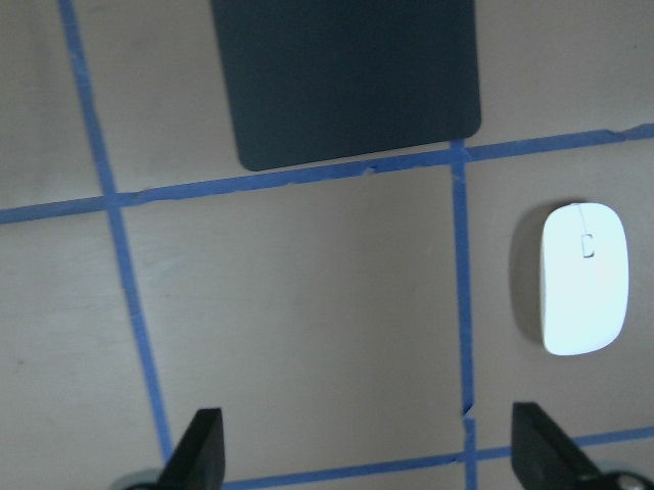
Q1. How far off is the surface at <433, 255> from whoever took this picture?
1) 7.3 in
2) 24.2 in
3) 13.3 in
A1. 3) 13.3 in

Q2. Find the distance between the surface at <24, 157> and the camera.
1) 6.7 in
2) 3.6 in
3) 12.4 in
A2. 3) 12.4 in

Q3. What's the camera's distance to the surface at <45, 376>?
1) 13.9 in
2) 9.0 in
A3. 1) 13.9 in

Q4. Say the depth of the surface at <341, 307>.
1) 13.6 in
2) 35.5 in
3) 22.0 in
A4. 1) 13.6 in

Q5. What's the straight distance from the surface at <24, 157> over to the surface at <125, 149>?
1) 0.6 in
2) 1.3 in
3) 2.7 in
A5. 3) 2.7 in

